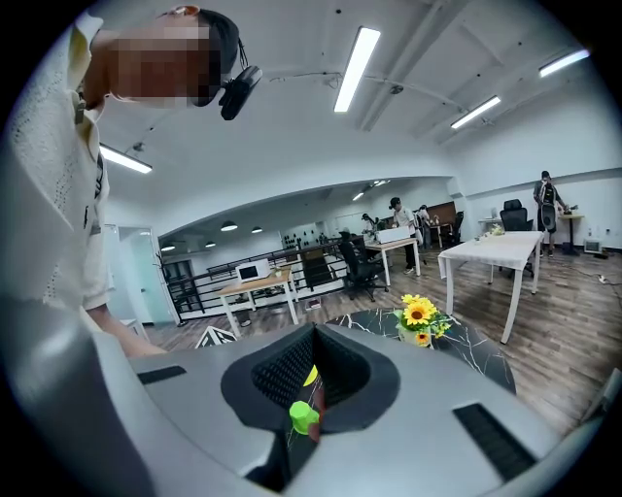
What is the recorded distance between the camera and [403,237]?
8.802 feet

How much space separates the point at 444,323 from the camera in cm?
37.1

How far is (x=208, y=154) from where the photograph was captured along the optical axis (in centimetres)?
234.7

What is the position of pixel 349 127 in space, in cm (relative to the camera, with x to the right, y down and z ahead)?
(79.1, -292.0, 274.6)

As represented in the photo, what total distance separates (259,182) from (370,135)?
2854 mm

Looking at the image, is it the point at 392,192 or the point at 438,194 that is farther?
the point at 392,192

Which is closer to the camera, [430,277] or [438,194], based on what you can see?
[430,277]

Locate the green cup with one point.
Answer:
(303,416)

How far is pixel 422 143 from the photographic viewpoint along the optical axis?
3.00 metres

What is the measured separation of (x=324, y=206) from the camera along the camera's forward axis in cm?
571.9

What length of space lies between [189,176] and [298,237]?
13.495ft

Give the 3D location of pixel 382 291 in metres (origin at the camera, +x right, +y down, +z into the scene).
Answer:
(1.190, 0.695, 2.421)

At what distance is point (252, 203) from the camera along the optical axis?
2714 mm

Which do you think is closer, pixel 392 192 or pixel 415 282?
pixel 415 282

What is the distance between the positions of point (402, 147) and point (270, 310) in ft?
16.45

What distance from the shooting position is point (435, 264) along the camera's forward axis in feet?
9.43

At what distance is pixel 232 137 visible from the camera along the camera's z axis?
2.35 metres

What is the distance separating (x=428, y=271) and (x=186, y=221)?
208.12 inches
